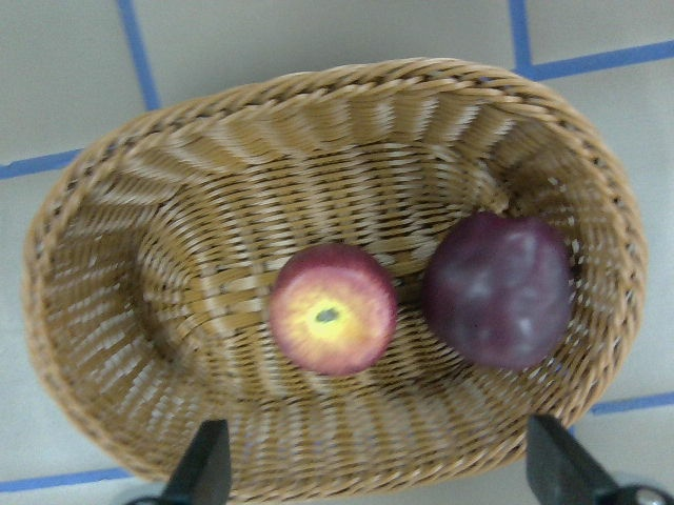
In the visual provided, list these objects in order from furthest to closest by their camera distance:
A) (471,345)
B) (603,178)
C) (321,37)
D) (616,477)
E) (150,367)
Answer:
1. (616,477)
2. (150,367)
3. (321,37)
4. (471,345)
5. (603,178)

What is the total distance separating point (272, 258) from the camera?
316 mm

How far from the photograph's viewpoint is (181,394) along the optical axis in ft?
1.103

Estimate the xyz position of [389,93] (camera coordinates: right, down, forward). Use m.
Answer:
(0.025, -0.079, 0.243)

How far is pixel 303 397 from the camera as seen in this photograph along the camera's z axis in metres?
0.340

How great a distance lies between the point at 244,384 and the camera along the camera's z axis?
13.36 inches

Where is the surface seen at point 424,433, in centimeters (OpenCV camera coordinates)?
(5.4, 11.5, 30.9)

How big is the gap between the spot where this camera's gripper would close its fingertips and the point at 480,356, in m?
0.131

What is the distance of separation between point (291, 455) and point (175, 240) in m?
0.157

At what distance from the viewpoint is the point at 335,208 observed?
0.310 metres

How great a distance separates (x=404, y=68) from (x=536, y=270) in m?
0.121

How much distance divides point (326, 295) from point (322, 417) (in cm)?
11.7

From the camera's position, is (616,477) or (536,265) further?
(616,477)

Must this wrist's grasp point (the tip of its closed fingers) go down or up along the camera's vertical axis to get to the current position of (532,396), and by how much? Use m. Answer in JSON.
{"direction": "down", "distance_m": 0.030}

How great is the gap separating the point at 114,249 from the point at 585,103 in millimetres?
307

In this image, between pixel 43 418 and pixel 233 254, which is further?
pixel 43 418

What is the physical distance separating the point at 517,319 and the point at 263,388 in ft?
0.587

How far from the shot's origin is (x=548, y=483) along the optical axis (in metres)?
0.131

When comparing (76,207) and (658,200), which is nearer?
(76,207)

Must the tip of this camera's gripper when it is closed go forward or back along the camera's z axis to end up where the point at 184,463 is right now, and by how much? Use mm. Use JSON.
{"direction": "back", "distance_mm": 39}

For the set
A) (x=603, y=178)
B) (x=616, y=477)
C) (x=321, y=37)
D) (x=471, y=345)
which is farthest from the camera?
(x=616, y=477)

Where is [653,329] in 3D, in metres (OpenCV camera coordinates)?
(0.216, 0.053, 0.335)

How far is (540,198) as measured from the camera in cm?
29.5

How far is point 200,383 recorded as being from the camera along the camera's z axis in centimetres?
34.4

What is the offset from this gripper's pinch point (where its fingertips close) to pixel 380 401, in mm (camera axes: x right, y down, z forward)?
(16, 43, 170)

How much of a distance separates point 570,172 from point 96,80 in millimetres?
290

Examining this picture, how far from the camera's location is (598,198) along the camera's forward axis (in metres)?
0.254
